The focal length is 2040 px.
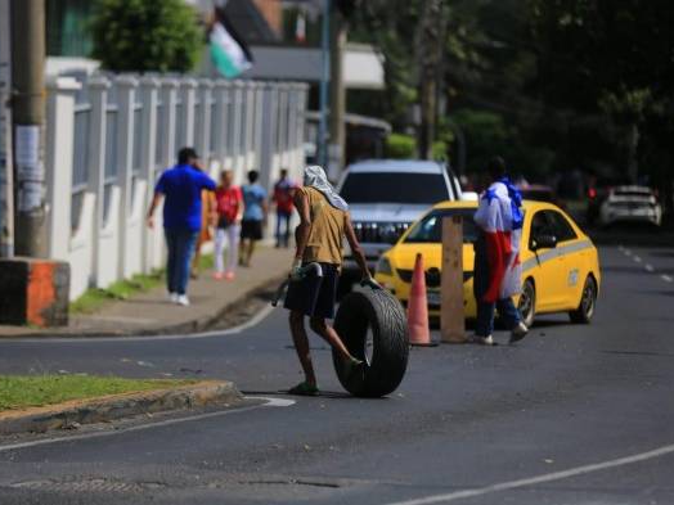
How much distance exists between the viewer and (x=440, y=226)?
79.0 feet

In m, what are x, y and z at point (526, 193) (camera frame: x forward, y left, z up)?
(45.20, -4.21, 1.31)

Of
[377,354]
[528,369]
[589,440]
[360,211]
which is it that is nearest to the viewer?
[589,440]

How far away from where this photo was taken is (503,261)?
65.4 feet

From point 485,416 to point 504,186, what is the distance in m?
6.63

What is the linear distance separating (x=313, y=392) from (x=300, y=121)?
150 ft

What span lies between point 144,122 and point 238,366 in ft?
50.6

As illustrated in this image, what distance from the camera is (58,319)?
2175 centimetres

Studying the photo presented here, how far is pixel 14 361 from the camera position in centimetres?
1753

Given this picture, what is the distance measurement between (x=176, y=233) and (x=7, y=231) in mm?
3738

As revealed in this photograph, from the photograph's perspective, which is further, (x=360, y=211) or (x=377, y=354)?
(x=360, y=211)

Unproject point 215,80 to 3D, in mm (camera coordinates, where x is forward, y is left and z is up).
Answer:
(41822, 2497, 3540)

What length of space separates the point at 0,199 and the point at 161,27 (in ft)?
113

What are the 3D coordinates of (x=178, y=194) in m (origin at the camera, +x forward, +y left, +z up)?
(25.18, 1.96, 0.72)

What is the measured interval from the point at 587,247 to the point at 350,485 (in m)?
13.6

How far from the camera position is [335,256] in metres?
15.2

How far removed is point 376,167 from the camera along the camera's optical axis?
3011 centimetres

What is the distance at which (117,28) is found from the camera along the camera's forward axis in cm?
5537

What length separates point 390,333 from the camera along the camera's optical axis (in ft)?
48.3

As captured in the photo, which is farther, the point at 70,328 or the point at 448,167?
the point at 448,167

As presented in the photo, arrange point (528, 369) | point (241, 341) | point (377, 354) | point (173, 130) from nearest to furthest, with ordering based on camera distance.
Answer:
point (377, 354)
point (528, 369)
point (241, 341)
point (173, 130)

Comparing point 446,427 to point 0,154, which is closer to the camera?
point 446,427

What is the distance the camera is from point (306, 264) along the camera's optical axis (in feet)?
49.4
